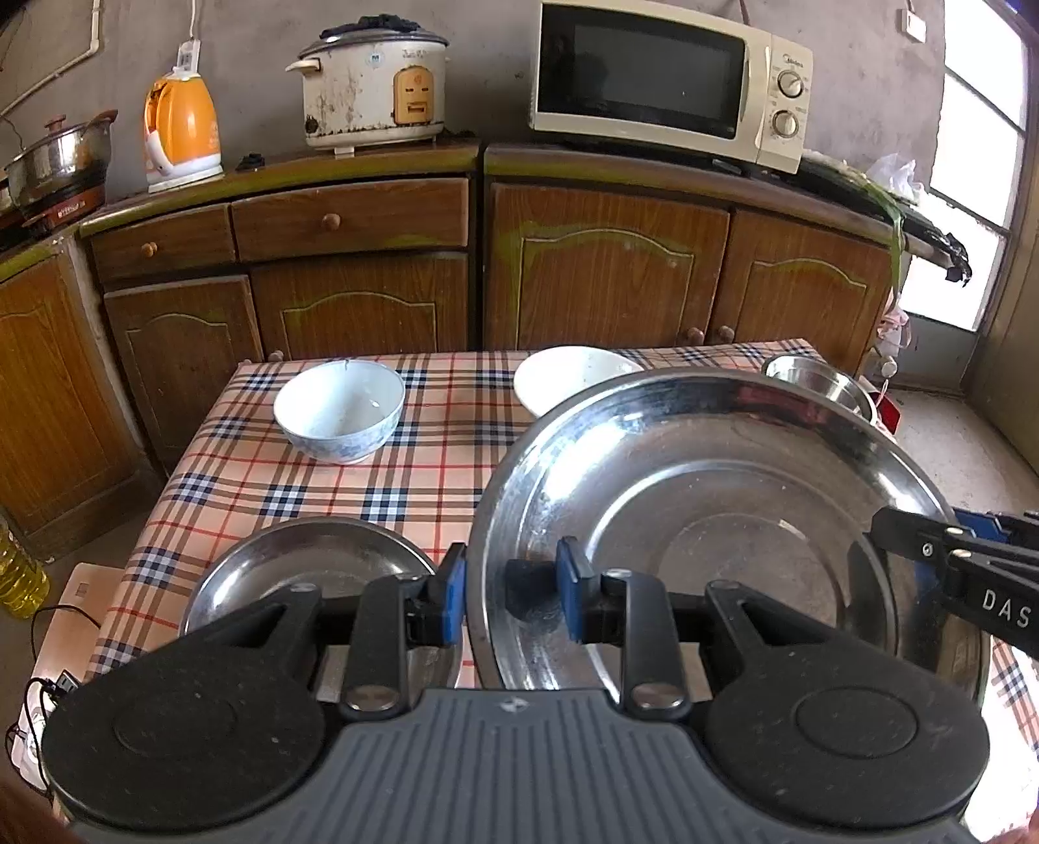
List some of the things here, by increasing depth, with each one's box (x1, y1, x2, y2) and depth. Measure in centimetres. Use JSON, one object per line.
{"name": "shallow metal bowl", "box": [467, 369, 988, 695], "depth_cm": 20.0}
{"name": "shallow metal bowl", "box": [179, 517, 461, 702], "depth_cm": 37.2}
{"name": "white bowl", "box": [273, 360, 405, 464], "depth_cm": 49.5}
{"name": "white bowl", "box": [514, 346, 642, 417], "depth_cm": 54.0}
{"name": "white microwave oven", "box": [530, 0, 812, 173], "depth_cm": 57.1}
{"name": "small metal bowl", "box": [762, 354, 879, 426], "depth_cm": 58.2}
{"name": "orange electric kettle", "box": [144, 69, 222, 193], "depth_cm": 60.7}
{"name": "white rice cooker", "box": [286, 15, 448, 155], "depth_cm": 62.1}
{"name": "wooden cabinet", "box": [91, 203, 235, 288], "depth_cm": 62.1}
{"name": "wooden cabinet", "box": [232, 178, 469, 262], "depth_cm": 63.2}
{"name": "wooden cabinet", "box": [484, 184, 729, 349], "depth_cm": 71.1}
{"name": "wooden cabinet", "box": [709, 211, 891, 373], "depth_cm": 71.2}
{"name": "wooden cabinet", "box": [251, 253, 468, 360], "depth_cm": 74.3}
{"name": "wooden cabinet", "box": [105, 275, 262, 471], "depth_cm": 74.7}

